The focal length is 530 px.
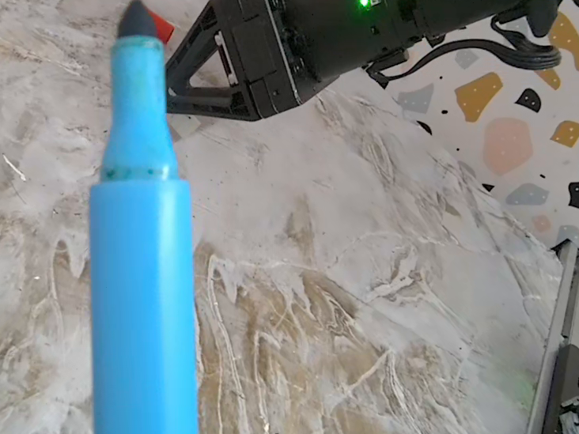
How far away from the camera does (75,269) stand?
0.816 ft

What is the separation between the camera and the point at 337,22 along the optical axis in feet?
0.915

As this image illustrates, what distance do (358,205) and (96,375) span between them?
1.329ft

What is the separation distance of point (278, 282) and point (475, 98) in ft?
1.480

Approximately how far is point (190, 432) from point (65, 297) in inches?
7.59

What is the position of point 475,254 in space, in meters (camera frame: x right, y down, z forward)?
(0.158, 0.032, 0.539)

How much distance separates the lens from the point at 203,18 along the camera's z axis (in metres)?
0.291

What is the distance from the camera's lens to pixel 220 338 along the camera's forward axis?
0.283 metres

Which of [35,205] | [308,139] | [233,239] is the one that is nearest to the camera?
[35,205]

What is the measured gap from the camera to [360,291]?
39.0 centimetres

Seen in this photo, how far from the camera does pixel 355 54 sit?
0.288 m

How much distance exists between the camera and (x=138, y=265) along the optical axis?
6.5 centimetres

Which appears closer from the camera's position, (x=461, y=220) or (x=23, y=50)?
(x=23, y=50)

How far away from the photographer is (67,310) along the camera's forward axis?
234 millimetres

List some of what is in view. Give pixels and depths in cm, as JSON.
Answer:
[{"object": "blue pen", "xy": [144, 298], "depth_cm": 6.5}]

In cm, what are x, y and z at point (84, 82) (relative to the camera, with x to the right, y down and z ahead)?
(-13.8, -8.4, 33.9)

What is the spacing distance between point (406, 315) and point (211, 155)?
17.3 centimetres

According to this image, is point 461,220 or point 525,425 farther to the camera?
point 461,220
